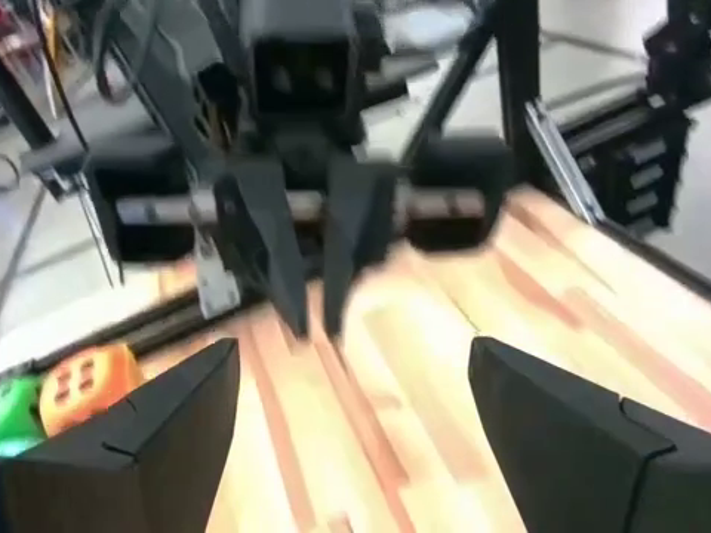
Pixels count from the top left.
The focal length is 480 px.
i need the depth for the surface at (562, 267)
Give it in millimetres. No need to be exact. 519 mm
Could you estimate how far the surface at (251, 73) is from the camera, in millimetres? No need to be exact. 195 mm
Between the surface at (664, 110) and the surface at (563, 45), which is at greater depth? The surface at (563, 45)
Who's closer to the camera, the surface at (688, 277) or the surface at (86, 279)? The surface at (688, 277)
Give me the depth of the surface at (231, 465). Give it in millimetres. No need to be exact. 432 mm
